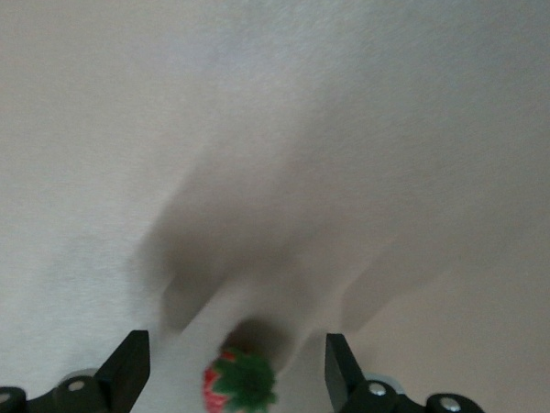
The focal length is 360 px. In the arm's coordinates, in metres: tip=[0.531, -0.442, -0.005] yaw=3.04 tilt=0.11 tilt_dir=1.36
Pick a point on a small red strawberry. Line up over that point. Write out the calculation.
Small red strawberry: at (239, 379)
Going straight down, the gripper lands at: (237, 357)
Offset right in the picture ≈ 0.002 m
Offset up in the picture ≈ -0.001 m
Picture right, in the arm's axes = (cos(yaw), sin(yaw)) = (cos(3.04), sin(3.04)) = (-0.995, 0.101)
Picture up, in the arm's axes = (-sin(yaw), cos(yaw)) = (-0.101, -0.995)
Move = offset right × picture right + offset up × picture up = 0.002 × (-0.995, 0.101) + (-0.001) × (-0.101, -0.995) = (-0.002, 0.001) m
Goal = tip + move = (0.531, -0.442) + (-0.002, 0.001) = (0.529, -0.441) m
Distance to move = √((-0.002)² + 0.001²) = 0.002 m
Lined up before the move (within 0.02 m)? 0.002 < 0.02, so yes
